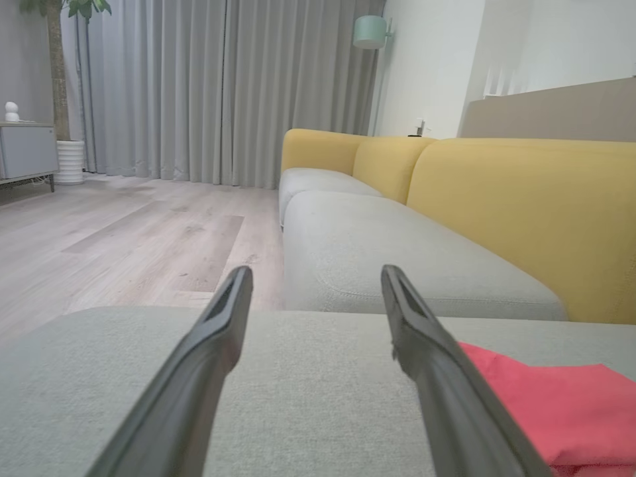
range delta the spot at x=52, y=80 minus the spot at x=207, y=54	-2.3 ft
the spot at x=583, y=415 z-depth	0.7 ft
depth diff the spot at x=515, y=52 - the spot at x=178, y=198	-3.2 ft
